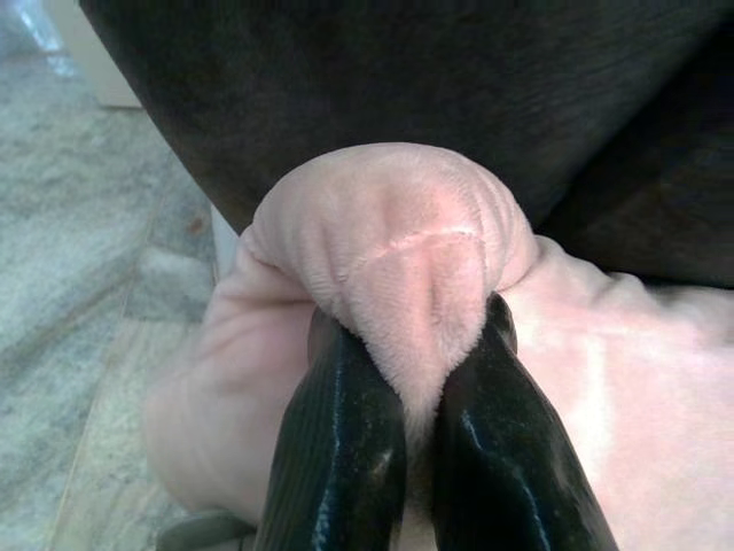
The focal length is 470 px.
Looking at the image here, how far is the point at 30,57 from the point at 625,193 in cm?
67.1

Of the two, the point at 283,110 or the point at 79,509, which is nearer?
the point at 283,110

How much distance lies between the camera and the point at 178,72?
0.175m

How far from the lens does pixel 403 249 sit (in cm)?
6.4

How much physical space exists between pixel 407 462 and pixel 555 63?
0.454 feet

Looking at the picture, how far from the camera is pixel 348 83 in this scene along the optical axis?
16.5cm

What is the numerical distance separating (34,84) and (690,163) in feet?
2.164

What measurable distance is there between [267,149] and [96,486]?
0.363 metres

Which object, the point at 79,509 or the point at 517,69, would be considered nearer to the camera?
the point at 517,69

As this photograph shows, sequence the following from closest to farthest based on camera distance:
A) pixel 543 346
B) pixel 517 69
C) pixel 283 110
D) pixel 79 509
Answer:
pixel 543 346 < pixel 517 69 < pixel 283 110 < pixel 79 509

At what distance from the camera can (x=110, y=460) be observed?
406 mm

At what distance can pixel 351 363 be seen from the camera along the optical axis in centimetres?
6.1

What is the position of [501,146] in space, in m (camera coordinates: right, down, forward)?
(0.051, -0.049, 0.181)

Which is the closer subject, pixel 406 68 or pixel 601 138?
pixel 406 68

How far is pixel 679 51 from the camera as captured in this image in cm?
14.6

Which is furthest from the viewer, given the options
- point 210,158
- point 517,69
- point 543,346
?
point 210,158

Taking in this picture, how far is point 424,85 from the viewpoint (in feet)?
0.525

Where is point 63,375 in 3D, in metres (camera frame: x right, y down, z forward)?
(-0.293, 0.100, 0.429)

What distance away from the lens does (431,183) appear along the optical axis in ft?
0.231

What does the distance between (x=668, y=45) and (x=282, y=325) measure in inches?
5.80

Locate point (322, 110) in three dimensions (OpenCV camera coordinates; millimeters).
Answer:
(-19, -63, 181)

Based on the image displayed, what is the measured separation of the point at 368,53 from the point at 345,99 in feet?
0.079

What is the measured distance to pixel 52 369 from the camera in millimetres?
430
